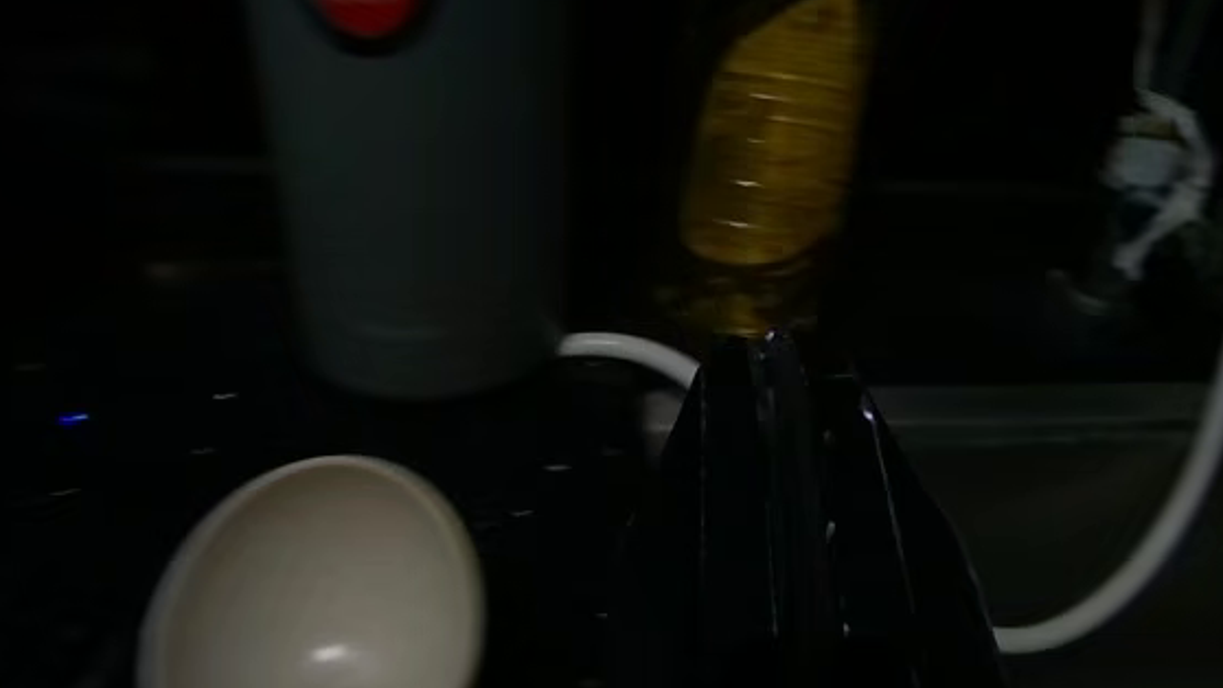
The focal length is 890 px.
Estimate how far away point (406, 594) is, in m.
0.197
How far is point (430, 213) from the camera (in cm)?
30.3
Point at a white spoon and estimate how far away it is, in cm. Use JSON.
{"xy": [310, 610], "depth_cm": 19.7}
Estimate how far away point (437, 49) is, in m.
0.279
